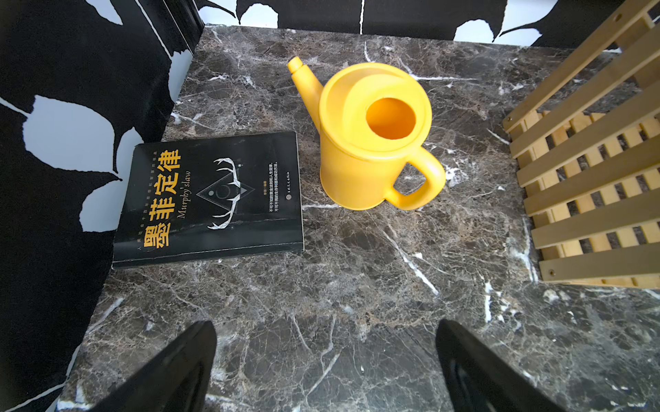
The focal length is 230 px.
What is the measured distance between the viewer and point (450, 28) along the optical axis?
1.257ft

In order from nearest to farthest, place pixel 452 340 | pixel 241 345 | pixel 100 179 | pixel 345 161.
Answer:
pixel 452 340
pixel 345 161
pixel 241 345
pixel 100 179

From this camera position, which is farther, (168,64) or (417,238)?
(168,64)

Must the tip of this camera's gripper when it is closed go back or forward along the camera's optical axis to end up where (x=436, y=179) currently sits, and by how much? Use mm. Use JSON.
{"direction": "forward", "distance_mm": 98}

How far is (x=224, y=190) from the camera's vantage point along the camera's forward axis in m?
0.278

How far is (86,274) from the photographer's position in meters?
0.268

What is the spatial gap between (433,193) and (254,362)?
0.231 meters

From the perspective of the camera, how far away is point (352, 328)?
0.790 ft

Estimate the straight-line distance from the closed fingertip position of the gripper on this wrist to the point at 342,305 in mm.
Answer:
165

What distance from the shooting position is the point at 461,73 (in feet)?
1.191

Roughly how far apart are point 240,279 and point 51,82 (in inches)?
10.37

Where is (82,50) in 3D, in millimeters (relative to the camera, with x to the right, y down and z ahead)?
(-267, -154, 254)

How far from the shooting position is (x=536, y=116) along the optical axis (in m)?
0.303

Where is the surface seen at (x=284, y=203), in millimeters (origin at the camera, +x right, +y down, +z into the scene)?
(-48, 4, 273)

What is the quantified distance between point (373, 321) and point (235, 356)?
14.4 cm

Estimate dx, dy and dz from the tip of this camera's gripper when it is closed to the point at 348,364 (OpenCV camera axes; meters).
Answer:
(0.024, 0.104, 0.134)

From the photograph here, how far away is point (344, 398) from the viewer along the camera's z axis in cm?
22.0

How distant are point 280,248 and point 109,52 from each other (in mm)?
308

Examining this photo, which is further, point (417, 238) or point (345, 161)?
point (417, 238)

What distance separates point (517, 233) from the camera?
0.904 feet

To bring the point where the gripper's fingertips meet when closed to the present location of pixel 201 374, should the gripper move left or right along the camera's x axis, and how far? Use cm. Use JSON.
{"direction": "left", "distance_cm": 4.5}

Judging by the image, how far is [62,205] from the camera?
0.800 feet

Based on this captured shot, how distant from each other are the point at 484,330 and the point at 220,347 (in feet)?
0.895

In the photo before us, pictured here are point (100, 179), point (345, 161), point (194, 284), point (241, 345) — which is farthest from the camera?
point (100, 179)

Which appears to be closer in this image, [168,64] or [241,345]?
[241,345]

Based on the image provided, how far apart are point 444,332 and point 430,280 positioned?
0.185 metres

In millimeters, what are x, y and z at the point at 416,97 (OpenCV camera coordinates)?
(78, -81, 196)
